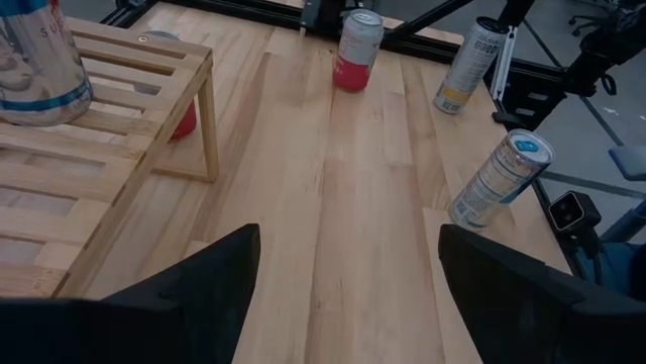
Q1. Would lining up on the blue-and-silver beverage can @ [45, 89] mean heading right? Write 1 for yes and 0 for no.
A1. 0

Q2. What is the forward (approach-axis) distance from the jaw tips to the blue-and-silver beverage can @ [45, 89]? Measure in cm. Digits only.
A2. 10.0

